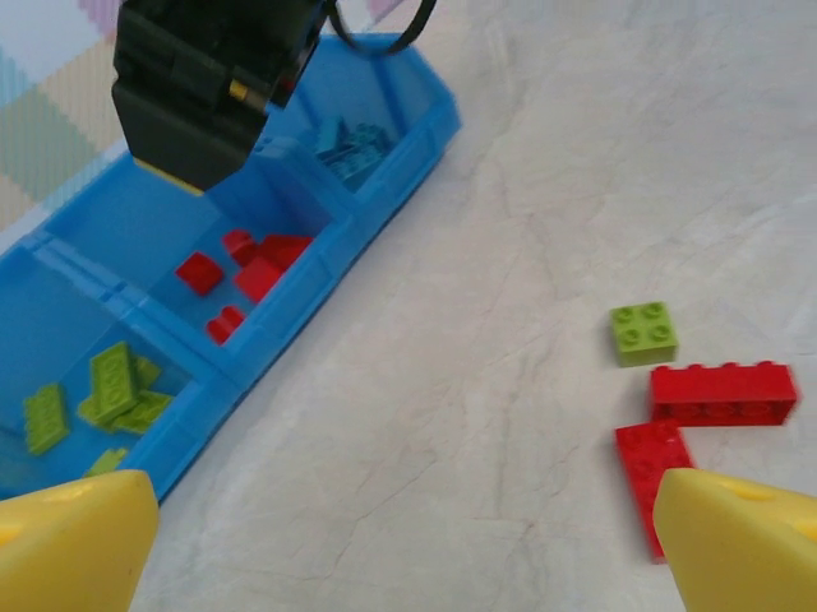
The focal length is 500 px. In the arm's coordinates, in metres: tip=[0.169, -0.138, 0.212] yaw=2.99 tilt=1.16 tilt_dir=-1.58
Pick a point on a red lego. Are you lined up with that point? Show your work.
Red lego: at (733, 394)
Where the gripper would land if lowered vertically: below the image
Gap right in the image: about 0.116 m
Gap up in the image: about 0.090 m
Image right, in the arm's axes = (cos(yaw), sin(yaw)) = (cos(2.99), sin(2.99)) = (-0.989, 0.151)
Image up, in the arm's axes = (-sin(yaw), cos(yaw)) = (-0.151, -0.989)
Move = gap right * image right + gap up * image up = 0.116 * (-0.989, 0.151) + 0.090 * (-0.151, -0.989) = (-0.128, -0.071) m
Target = tip + move = (0.169, -0.138) + (-0.128, -0.071) = (0.041, -0.209) m
Distance to move = sqrt((-0.128)^2 + (-0.071)^2) = 0.146 m
Lined up (within 0.02 m)? 0.146 >= 0.02, so no
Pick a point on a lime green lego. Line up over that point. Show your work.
Lime green lego: at (645, 337)
Where the gripper would land if lowered vertically: below the image
Gap right in the image: about 0.089 m
Gap up in the image: about 0.138 m
Image right, in the arm's axes = (cos(yaw), sin(yaw)) = (cos(2.99), sin(2.99)) = (-0.989, 0.151)
Image up, in the arm's axes = (-sin(yaw), cos(yaw)) = (-0.151, -0.989)
Move = gap right * image right + gap up * image up = 0.089 * (-0.989, 0.151) + 0.138 * (-0.151, -0.989) = (-0.109, -0.123) m
Target = tip + move = (0.169, -0.138) + (-0.109, -0.123) = (0.060, -0.261) m
Distance to move = sqrt((-0.109)^2 + (-0.123)^2) = 0.164 m
Lined up before moving (within 0.02 m)? 0.164 >= 0.02, so no
